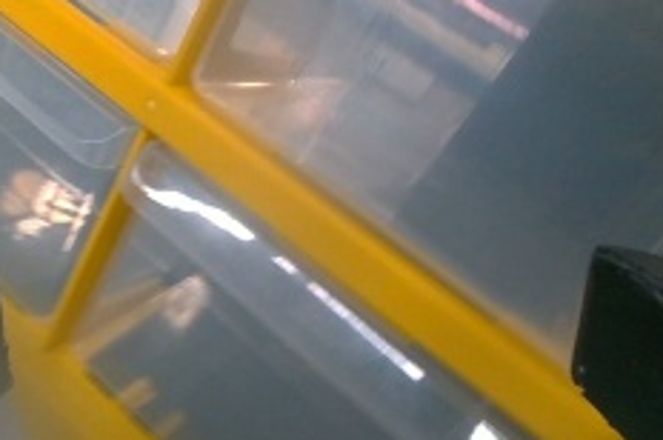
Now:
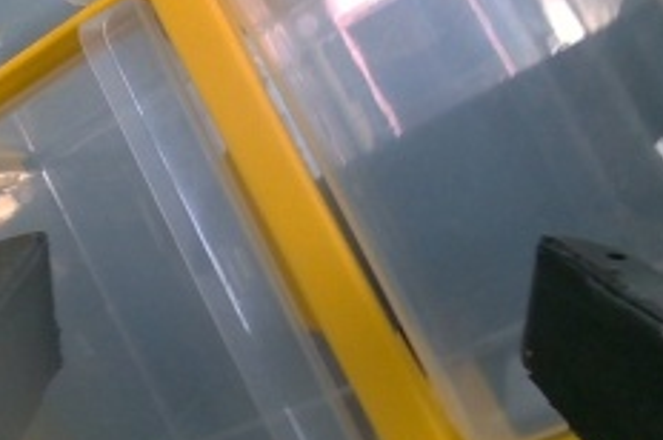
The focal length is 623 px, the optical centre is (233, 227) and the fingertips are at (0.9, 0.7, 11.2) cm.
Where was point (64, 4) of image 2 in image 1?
[105, 172]
